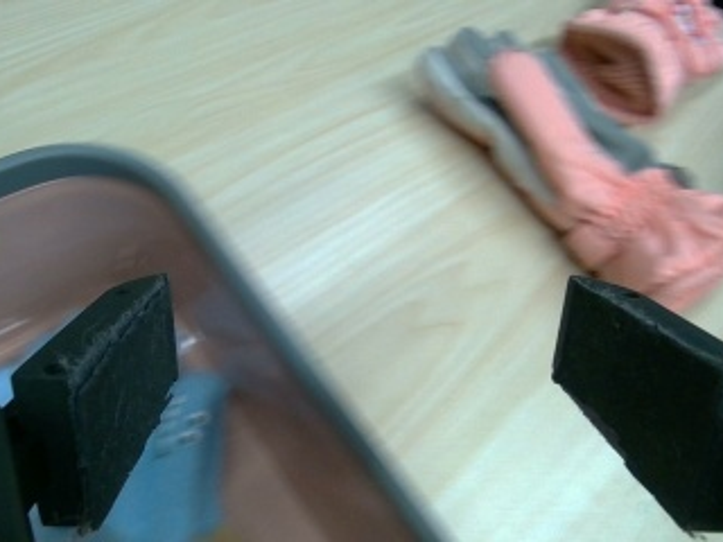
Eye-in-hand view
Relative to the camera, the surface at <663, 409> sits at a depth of 0.067 meters.
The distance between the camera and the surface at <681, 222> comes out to 0.260 meters.
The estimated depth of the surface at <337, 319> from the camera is 0.238 meters.
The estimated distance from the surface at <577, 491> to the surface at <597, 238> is 0.127 meters.
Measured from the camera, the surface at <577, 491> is 0.229 meters away.
